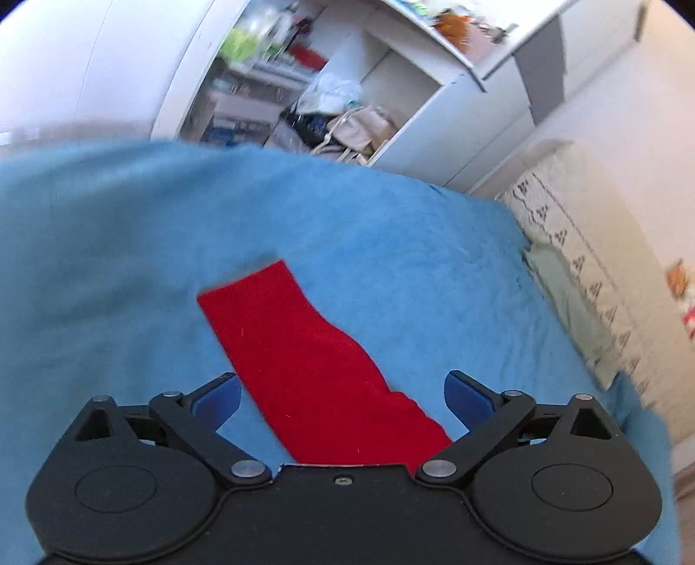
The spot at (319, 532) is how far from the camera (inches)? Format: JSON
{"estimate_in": 2}
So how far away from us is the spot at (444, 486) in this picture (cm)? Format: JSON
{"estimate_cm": 6}
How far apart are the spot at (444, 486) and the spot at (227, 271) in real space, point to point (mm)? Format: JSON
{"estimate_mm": 207}
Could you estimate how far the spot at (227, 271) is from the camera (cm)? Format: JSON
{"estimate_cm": 22}
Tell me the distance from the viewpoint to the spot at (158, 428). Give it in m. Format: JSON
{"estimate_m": 0.08}
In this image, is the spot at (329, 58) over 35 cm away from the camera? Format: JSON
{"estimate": true}
